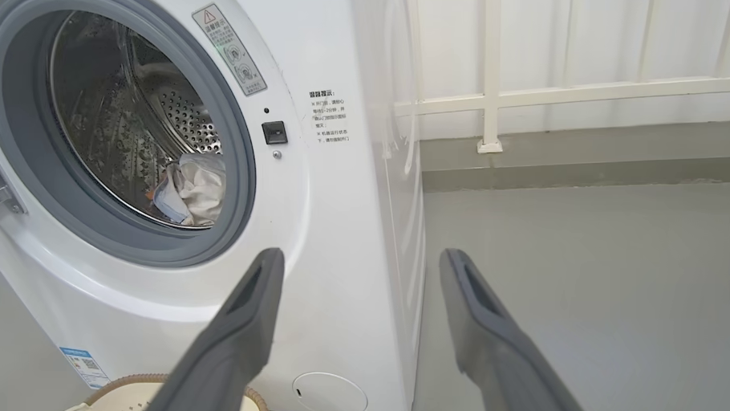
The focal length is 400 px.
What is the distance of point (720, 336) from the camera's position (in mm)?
604

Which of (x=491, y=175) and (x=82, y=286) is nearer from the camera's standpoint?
(x=82, y=286)

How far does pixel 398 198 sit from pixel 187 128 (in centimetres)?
43.0

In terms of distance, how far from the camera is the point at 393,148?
43.9cm

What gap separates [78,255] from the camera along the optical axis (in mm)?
505

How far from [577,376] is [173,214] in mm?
638

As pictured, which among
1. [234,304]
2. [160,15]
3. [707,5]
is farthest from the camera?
[707,5]

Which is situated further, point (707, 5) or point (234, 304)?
point (707, 5)

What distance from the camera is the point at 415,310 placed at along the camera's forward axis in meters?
0.631

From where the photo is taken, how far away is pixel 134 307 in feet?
1.697

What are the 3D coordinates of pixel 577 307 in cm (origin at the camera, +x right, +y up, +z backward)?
(37.0, -17.9, -69.9)

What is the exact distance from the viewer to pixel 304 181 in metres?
0.377

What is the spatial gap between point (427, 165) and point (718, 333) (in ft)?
2.258

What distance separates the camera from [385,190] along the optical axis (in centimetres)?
38.9

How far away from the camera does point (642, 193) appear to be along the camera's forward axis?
960mm

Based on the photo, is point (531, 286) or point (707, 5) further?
point (707, 5)

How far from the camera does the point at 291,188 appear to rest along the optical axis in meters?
0.388

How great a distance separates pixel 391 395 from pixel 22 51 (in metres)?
0.579

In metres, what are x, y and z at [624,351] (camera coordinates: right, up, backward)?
(0.397, -0.223, -0.612)

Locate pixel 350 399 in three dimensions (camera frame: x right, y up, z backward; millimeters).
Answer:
(-19, -255, -521)

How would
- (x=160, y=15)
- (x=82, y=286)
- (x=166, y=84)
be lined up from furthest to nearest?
(x=166, y=84) > (x=82, y=286) > (x=160, y=15)

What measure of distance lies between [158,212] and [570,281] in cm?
73.2

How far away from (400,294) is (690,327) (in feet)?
1.658
